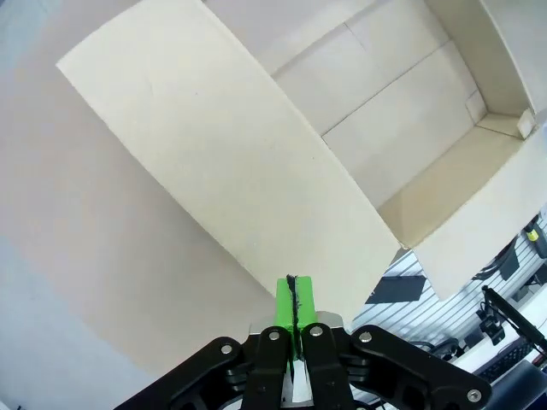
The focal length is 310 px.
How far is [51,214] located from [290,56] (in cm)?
36.0

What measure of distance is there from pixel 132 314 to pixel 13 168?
0.857 feet

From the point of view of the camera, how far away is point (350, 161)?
38.9 cm

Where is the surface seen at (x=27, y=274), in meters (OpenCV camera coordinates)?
(-0.342, 0.090, 0.344)

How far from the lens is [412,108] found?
0.389 metres

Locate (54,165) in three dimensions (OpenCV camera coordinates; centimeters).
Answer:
(-26.5, -5.8, 32.0)

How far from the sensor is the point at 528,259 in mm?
551

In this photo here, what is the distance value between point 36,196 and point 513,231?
630mm

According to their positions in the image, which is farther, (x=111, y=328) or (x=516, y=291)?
(x=516, y=291)

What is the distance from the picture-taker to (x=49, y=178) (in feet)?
1.060

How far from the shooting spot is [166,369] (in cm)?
42.7

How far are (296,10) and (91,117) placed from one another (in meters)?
0.280

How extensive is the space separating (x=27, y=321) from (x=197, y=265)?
12.05 inches

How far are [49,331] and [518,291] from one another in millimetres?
979

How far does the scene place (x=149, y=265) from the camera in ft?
1.240

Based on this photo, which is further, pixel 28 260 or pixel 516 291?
pixel 516 291

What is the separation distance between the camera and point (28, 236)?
0.333 metres

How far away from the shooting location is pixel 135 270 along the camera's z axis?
37.6 centimetres

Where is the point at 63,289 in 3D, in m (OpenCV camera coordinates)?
(-0.286, 0.110, 0.361)

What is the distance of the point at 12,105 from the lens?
28.6 cm
